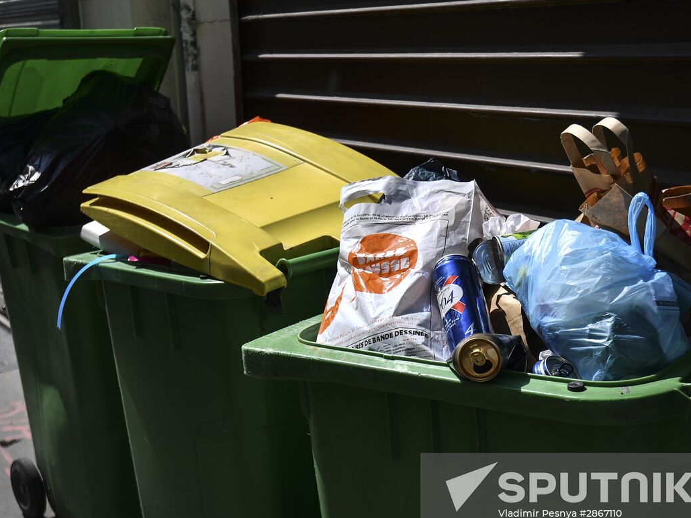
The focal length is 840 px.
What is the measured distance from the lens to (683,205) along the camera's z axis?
81.4 inches

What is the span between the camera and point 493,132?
10.4ft

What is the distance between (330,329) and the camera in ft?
6.53

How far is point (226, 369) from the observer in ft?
7.72

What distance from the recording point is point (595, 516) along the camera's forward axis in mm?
1635

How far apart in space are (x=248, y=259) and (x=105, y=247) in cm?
62

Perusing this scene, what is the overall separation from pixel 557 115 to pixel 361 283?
4.00 ft

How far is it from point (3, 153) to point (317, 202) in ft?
4.73

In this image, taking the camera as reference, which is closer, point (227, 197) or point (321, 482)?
point (321, 482)

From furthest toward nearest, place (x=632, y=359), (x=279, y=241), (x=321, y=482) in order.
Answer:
(x=279, y=241) → (x=321, y=482) → (x=632, y=359)

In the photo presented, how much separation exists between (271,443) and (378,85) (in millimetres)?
1829

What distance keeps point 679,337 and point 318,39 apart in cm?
271

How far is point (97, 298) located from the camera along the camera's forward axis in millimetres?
3128

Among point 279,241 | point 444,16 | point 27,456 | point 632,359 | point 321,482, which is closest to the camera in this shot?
point 632,359

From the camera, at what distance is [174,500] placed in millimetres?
2616

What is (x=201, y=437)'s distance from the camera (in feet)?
8.11

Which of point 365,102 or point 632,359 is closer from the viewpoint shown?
point 632,359

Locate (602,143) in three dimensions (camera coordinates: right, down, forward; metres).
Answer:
(0.64, -0.29, 2.08)

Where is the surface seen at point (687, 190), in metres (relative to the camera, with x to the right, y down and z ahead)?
(0.89, -0.18, 2.16)

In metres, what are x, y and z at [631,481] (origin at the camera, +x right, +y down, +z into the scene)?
(0.55, 0.43, 1.60)

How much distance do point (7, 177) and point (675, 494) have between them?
2.69 metres

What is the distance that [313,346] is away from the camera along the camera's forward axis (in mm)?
1939
